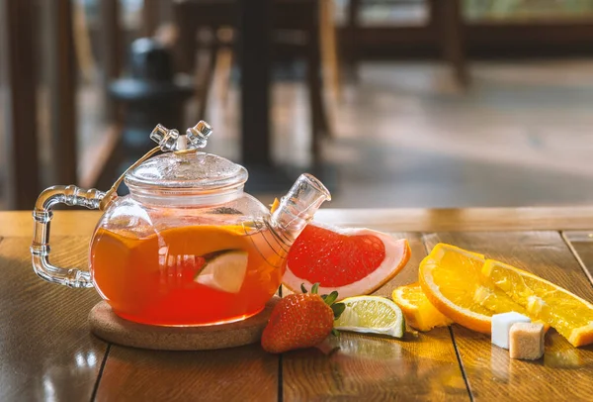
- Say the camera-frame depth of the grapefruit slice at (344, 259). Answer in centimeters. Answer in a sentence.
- The camera sees the grapefruit slice at (344, 259) at a depth of 99.7 cm.
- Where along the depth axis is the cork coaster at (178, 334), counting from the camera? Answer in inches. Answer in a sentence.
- The cork coaster at (178, 334) appears at a camera distance of 35.5 in.
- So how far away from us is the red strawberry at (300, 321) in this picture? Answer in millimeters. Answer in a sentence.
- The distance from the camera to the red strawberry at (300, 321) is 889 mm.
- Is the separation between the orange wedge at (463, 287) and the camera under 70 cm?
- no
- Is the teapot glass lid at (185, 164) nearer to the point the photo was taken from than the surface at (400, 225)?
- yes
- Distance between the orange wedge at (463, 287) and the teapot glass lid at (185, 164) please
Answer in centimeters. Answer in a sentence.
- The vector from the orange wedge at (463, 287) to the teapot glass lid at (185, 164) has a length of 19.7 cm.
